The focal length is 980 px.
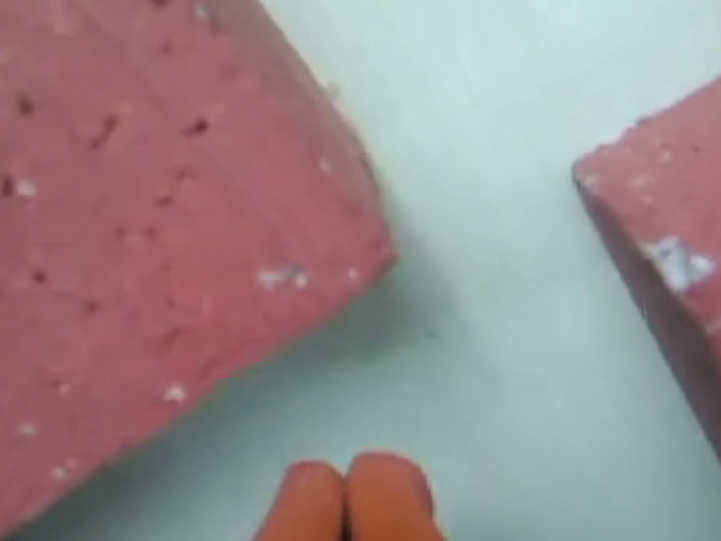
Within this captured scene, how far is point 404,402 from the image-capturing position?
0.530 feet

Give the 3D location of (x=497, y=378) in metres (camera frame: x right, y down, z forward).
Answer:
(0.023, 0.018, 0.161)

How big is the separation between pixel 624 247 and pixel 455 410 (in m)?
0.049

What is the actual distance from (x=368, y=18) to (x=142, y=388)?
0.063 meters

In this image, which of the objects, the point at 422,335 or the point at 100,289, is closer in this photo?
the point at 100,289

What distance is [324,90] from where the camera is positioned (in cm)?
14.1

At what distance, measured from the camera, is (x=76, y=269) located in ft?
0.329

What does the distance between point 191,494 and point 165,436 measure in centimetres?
1.2

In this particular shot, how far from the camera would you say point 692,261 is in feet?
0.345

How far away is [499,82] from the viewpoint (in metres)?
0.143

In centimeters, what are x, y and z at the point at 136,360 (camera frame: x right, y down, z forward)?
(-2.4, 1.0, 10.4)

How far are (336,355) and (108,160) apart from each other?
69mm

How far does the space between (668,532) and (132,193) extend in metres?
0.122

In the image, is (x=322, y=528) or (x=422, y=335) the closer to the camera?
(x=322, y=528)

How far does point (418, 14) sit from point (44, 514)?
102mm

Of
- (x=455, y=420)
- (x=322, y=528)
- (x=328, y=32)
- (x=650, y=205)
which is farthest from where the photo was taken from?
(x=455, y=420)

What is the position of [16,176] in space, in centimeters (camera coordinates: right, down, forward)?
(-3.4, -0.9, 9.6)

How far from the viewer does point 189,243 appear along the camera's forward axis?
0.328 feet

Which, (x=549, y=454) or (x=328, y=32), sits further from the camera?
(x=549, y=454)

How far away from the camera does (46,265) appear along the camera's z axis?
0.328 ft

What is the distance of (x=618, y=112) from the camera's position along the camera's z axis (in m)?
0.145

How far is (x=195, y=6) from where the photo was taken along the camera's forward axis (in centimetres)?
9.1

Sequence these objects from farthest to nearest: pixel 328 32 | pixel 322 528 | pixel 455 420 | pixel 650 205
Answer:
pixel 455 420 → pixel 328 32 → pixel 650 205 → pixel 322 528
